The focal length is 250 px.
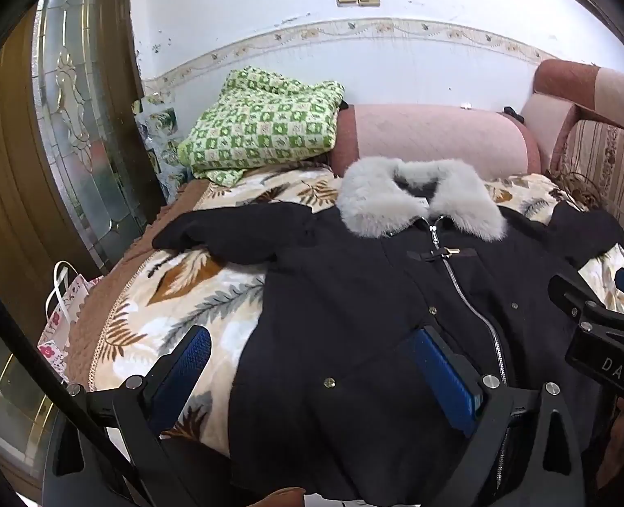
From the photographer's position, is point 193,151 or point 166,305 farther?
point 193,151

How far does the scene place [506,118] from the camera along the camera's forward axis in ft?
2.118

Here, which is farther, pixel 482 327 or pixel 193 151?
pixel 193 151

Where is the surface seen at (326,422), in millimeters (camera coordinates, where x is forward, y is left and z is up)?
(181, -12, -145)

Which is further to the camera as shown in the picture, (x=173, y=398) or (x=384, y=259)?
(x=384, y=259)

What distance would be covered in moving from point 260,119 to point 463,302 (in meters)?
0.688

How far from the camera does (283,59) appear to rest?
2.622 feet

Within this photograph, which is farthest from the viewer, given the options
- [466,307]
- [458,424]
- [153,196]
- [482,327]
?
[153,196]

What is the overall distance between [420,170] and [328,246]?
0.325 metres

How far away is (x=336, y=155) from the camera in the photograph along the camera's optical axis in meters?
0.755

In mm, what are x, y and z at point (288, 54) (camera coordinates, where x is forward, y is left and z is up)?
(785, 96, 812)

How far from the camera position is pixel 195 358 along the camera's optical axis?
9.2 cm

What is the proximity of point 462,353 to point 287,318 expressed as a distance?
197 mm

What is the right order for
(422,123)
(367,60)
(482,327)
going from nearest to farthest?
1. (482,327)
2. (422,123)
3. (367,60)

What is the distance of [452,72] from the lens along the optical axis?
0.712m

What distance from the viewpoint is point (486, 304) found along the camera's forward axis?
266mm

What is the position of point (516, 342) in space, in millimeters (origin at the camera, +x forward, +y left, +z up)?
(197, -228, -98)

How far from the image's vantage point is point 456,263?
35.3 centimetres

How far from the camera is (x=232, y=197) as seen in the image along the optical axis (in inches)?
27.38

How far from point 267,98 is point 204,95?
466 millimetres

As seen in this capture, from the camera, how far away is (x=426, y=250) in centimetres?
39.1

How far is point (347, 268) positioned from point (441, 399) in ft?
0.794

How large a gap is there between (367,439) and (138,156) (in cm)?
124.7
